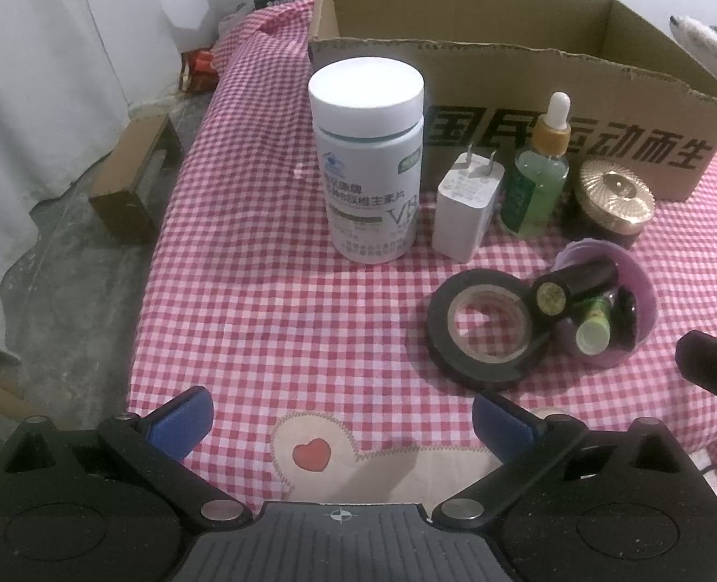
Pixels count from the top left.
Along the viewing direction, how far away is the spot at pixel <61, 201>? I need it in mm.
989 mm.
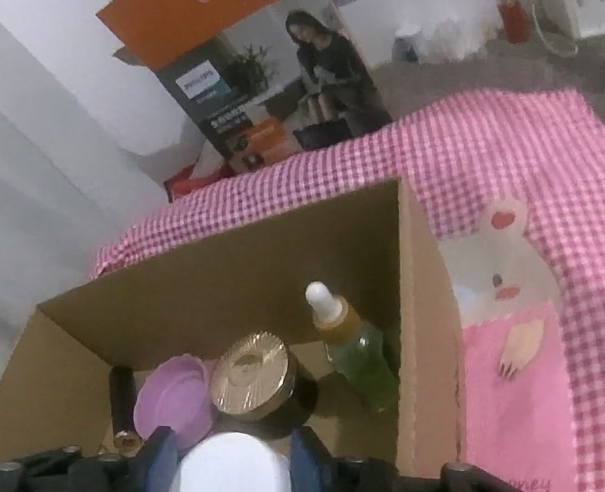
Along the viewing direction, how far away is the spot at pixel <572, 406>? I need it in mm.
203 mm.
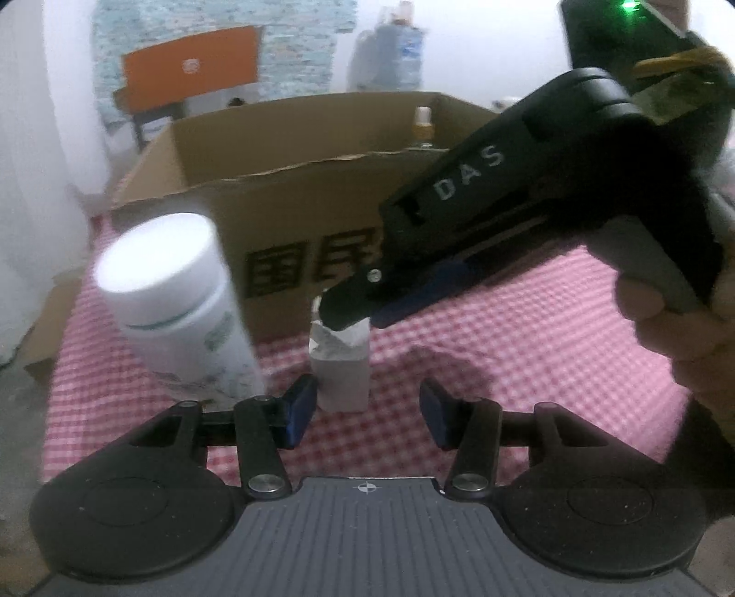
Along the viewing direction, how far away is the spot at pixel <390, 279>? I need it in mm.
122 mm.
